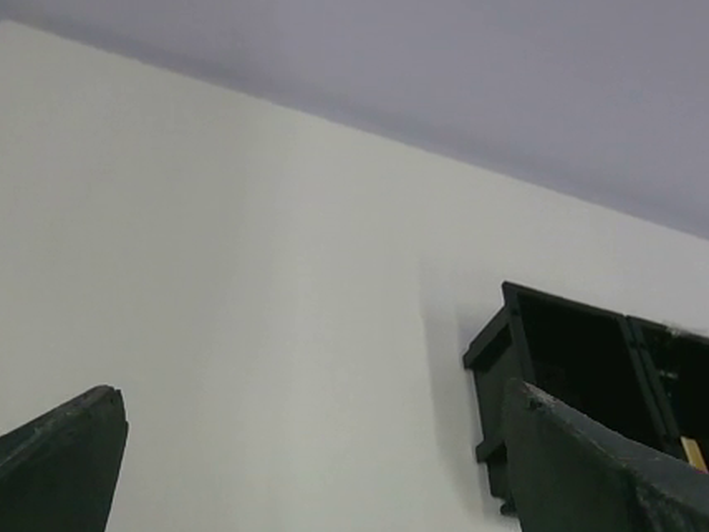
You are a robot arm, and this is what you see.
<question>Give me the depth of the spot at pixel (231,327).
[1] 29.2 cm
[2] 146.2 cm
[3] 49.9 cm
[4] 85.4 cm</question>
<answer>3</answer>
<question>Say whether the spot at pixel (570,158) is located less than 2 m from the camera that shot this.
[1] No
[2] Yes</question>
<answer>2</answer>
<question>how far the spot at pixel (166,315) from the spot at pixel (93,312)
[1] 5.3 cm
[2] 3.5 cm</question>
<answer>1</answer>
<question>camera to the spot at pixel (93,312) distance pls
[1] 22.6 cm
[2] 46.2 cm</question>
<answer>2</answer>
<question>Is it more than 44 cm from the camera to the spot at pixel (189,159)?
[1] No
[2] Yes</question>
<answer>2</answer>
